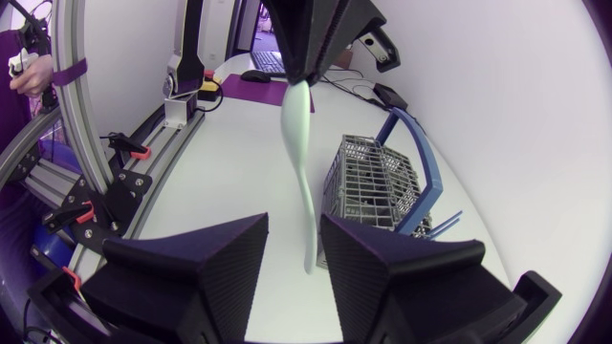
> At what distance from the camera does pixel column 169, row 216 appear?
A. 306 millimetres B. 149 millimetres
A
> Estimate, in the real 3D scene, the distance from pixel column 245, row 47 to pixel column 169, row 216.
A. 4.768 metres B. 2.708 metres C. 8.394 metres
A
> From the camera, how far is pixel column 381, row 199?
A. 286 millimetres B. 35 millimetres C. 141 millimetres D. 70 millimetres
A
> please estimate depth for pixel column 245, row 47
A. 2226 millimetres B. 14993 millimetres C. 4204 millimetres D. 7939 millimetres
C
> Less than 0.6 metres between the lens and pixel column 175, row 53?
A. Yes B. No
A
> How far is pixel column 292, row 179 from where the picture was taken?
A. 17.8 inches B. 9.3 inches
A
